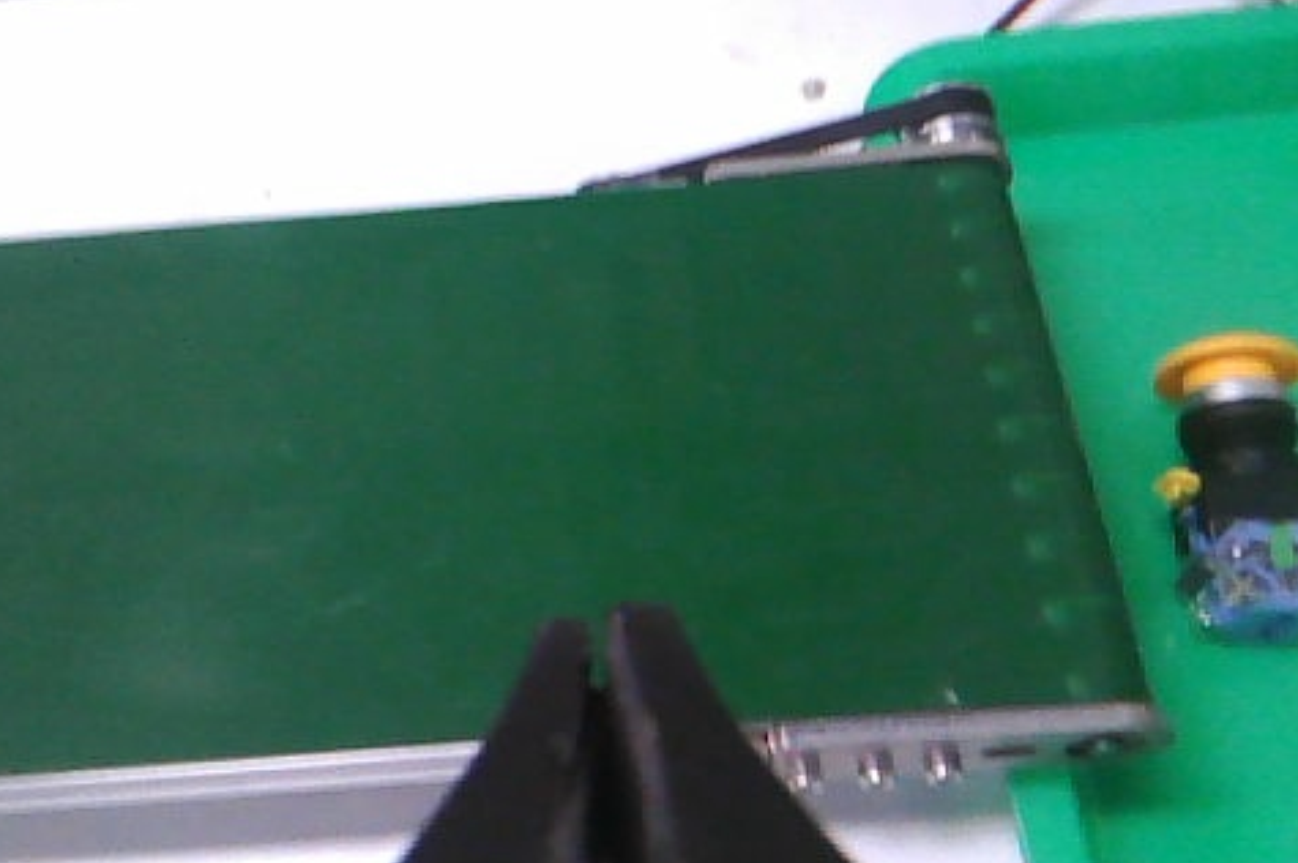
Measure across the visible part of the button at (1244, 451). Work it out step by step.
Actual span ≈ 7.1 cm
Endpoints: (1221, 333), (1282, 641)
Apparent span = √((1282 − 1221)² + (641 − 333)²) = 314 px
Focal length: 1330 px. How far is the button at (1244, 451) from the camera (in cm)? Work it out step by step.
Depth = focal length × actual span / apparent span = 1330 × 7.1 / 314 = 30.1 cm
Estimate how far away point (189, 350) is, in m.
0.308
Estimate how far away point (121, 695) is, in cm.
27.2
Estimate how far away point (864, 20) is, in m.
0.424
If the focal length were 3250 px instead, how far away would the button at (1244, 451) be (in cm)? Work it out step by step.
Depth = focal length × actual span / apparent span = 3250 × 7.1 / 314 = 73.5 cm
